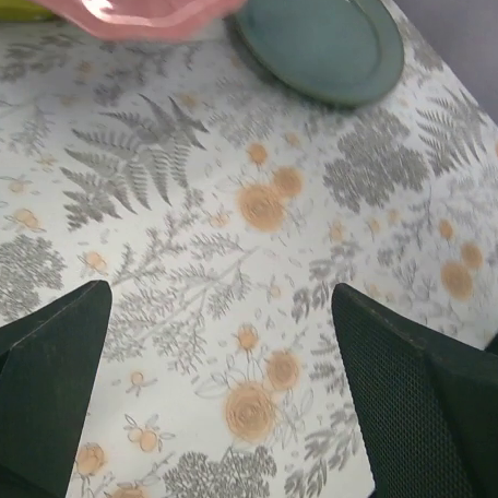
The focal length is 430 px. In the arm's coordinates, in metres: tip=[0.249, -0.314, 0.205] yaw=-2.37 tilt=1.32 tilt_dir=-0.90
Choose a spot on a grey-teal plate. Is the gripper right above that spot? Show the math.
Grey-teal plate: at (318, 35)
Going straight down, the gripper lands at: (132, 364)
Offset right in the picture: about 0.169 m
Offset up in the picture: about 0.363 m
Picture right, in the arm's axes = (cos(yaw), sin(yaw)) = (cos(-2.37), sin(-2.37)) = (-0.717, -0.697)
Picture up, in the arm's axes = (-sin(yaw), cos(yaw)) = (0.697, -0.717)
Move = offset right * picture right + offset up * picture up = 0.169 * (-0.717, -0.697) + 0.363 * (0.697, -0.717) = (0.132, -0.378) m
Target = tip + move = (0.249, -0.314) + (0.132, -0.378) = (0.381, -0.692) m
Distance to move = sqrt(0.132^2 + (-0.378)^2) = 0.400 m
Lined up (within 0.02 m)? 0.400 >= 0.02, so no
